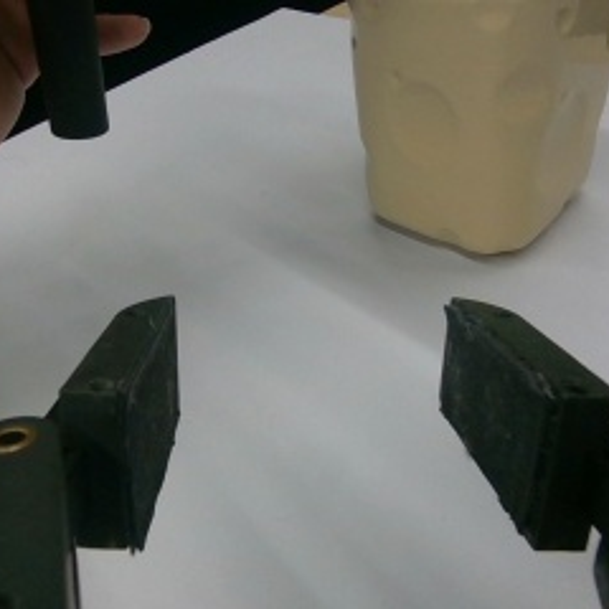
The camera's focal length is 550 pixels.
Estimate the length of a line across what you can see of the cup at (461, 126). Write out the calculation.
True span ≈ 9.4 cm
Edge pixels: (361, 126), (597, 126)
Span in the image = 597 - 361 = 236 px
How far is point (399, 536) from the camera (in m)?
0.161
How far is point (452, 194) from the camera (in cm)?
22.0
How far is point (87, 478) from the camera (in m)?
0.070
